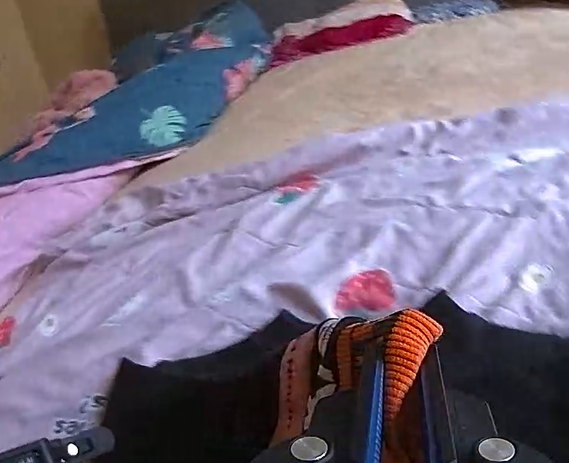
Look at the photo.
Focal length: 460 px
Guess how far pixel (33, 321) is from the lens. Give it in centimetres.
I'd estimate 58.7 cm.
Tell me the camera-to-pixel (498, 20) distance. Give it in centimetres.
Estimated at 122.0 cm.
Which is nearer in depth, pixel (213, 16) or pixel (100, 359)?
Closer: pixel (100, 359)
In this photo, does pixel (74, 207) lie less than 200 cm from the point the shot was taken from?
Yes
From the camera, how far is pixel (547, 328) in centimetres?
Pixel (547, 328) sits about 27.8 cm away.
